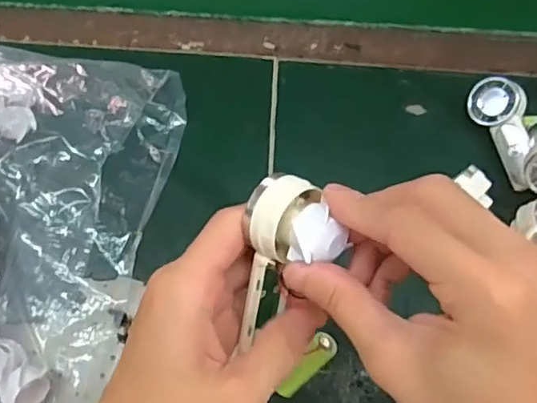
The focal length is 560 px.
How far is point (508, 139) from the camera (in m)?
0.44
